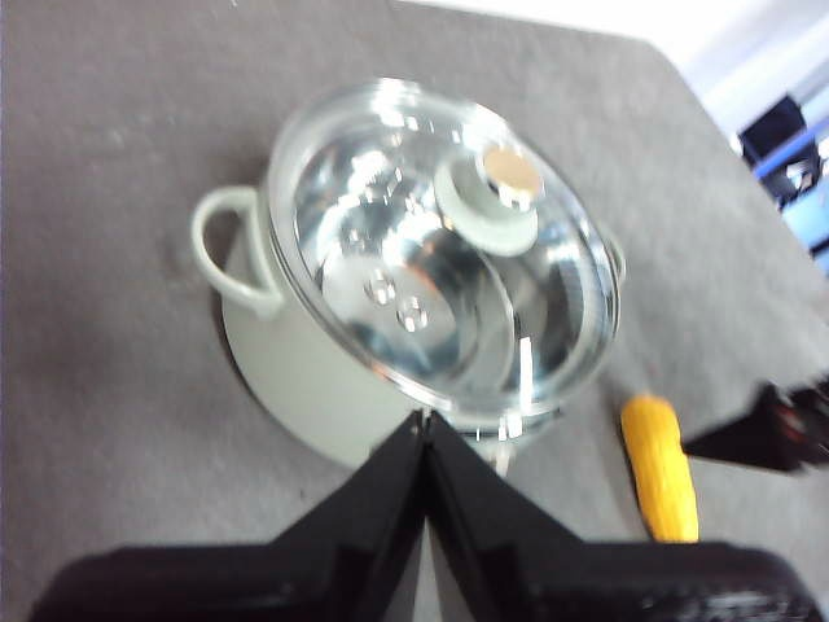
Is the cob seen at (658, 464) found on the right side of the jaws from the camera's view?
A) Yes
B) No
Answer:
A)
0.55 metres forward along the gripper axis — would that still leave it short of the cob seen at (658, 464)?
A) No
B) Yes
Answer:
A)
